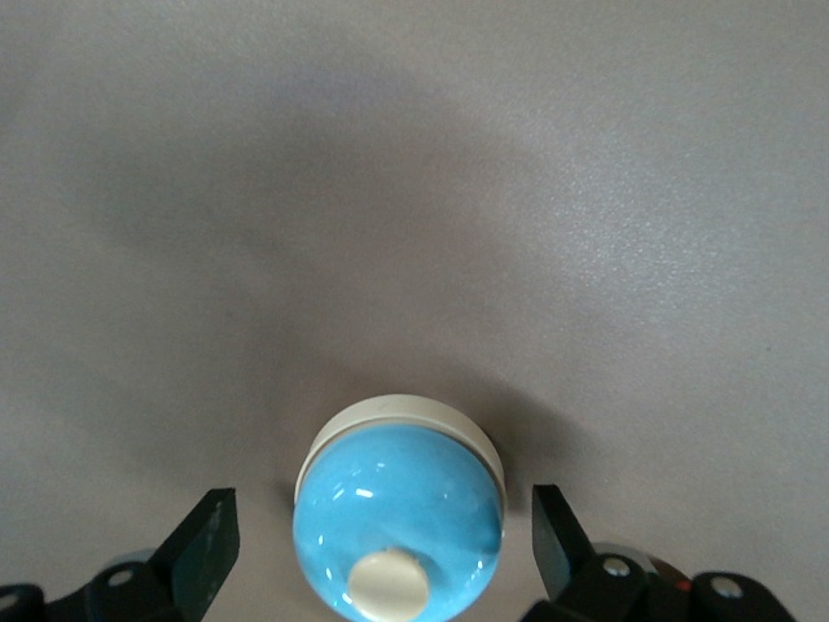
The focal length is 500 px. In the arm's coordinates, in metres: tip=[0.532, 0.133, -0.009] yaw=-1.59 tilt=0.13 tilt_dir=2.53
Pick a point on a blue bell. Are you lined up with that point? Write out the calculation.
Blue bell: pixel (395, 518)
Where the gripper would land: (384, 495)
Offset right in the picture ≈ 0.009 m
Offset up in the picture ≈ 0.019 m (measured in the arm's xy plane; from this camera angle, the point appears below the landing spot)
Picture right, in the arm's axes = (cos(yaw), sin(yaw)) = (cos(-1.59), sin(-1.59)) = (-0.019, -1.000)
Picture up, in the arm's axes = (-sin(yaw), cos(yaw)) = (1.000, -0.019)
Move = offset right · picture right + offset up · picture up = 0.009 · (-0.019, -1.000) + 0.019 · (1.000, -0.019) = (0.019, -0.009) m
Goal = tip + move = (0.532, 0.133) + (0.019, -0.009) = (0.551, 0.124) m
Distance to move = √(0.019² + (-0.009)²) = 0.021 m
Lined up (within 0.02 m)? 0.021 ≥ 0.02, so no
